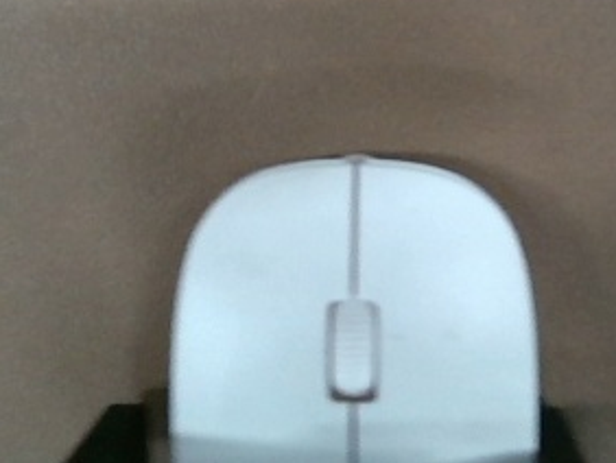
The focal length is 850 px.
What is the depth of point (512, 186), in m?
0.14
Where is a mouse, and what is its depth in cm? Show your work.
Pixel: (352, 426)
Endpoints: (169, 410), (538, 410)
Apparent size = 538 - 169 = 369 px
True size: about 5.4 cm
Depth = focal length * true size / apparent size = 850 * 5.4 / 369 = 12.4 cm
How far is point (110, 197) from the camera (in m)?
0.14
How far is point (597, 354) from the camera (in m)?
0.14
